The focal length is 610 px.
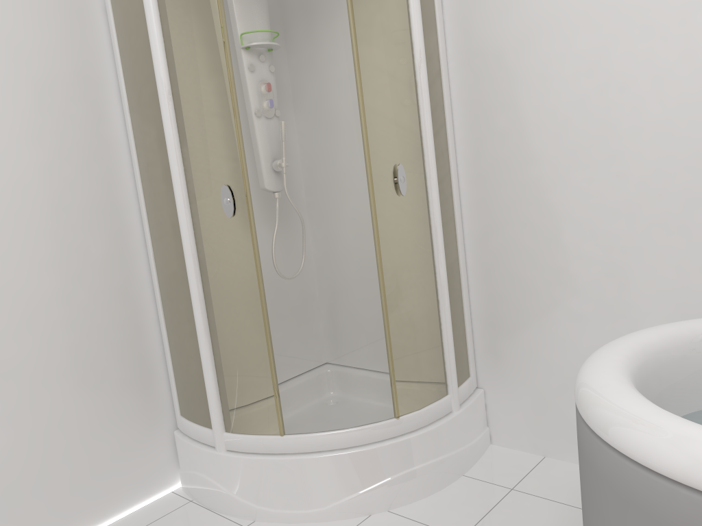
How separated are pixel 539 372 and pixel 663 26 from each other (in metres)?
1.24

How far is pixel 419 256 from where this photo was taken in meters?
2.14

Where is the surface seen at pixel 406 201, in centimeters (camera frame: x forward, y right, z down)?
(208, 19, -21)

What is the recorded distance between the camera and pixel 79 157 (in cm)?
215

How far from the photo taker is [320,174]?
111 inches

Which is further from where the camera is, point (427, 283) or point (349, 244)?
point (349, 244)

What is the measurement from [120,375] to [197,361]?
1.07 ft

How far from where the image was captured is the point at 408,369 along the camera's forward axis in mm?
2122

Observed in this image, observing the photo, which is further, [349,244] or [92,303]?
[349,244]

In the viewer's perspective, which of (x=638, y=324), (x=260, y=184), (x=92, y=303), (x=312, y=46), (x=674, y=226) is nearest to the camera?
(x=674, y=226)

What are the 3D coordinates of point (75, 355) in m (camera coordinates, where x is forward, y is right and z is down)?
(2.14, -0.97, 0.33)

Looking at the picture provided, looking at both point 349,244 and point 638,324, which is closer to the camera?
point 638,324

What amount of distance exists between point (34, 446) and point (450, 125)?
1850 millimetres

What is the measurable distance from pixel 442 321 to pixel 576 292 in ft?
1.57

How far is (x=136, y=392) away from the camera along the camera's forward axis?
2.32 meters

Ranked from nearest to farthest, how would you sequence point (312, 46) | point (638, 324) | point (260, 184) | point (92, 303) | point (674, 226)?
1. point (674, 226)
2. point (638, 324)
3. point (92, 303)
4. point (260, 184)
5. point (312, 46)

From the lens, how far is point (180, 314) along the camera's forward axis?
221 cm

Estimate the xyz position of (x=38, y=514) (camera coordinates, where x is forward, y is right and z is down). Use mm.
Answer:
(2057, -1059, 852)

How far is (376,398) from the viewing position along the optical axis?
280cm

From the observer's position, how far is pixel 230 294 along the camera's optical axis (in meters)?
2.05

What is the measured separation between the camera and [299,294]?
2.91 meters

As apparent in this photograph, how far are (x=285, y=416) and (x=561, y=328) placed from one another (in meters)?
1.28

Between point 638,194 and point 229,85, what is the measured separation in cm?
134
